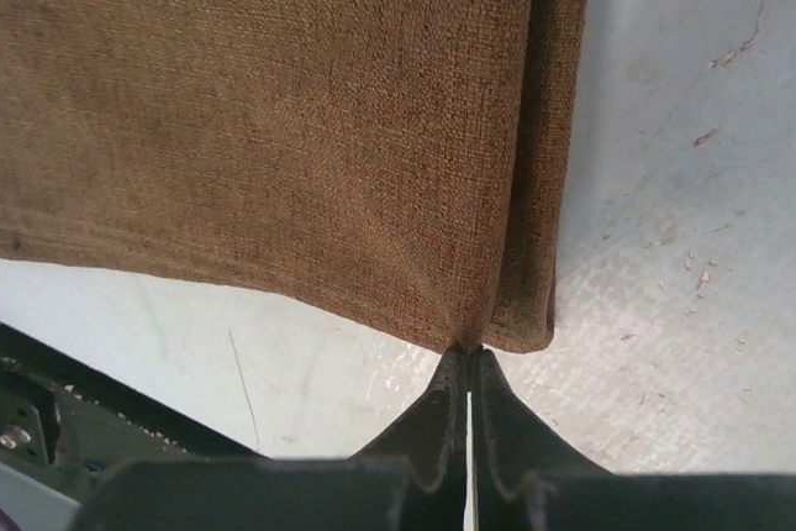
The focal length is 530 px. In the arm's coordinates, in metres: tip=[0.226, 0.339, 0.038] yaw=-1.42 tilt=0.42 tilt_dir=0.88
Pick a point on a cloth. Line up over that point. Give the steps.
Cloth: at (302, 148)
Going straight down, the gripper lands at: (487, 320)
Error right in the image ≈ -0.054 m
Error up in the image ≈ 0.049 m
Image right, in the arm's axes = (cos(yaw), sin(yaw)) = (cos(-1.42), sin(-1.42)) = (0.150, -0.989)
Image up, in the arm's axes = (-sin(yaw), cos(yaw)) = (0.989, 0.150)
Move = error right × image right + error up × image up = -0.054 × (0.150, -0.989) + 0.049 × (0.989, 0.150) = (0.040, 0.061) m
Goal = tip + move = (0.226, 0.339) + (0.040, 0.061) = (0.266, 0.400) m
Length of the move = √(0.040² + 0.061²) = 0.073 m
Already lined up (within 0.02 m)? 0.073 ≥ 0.02, so no
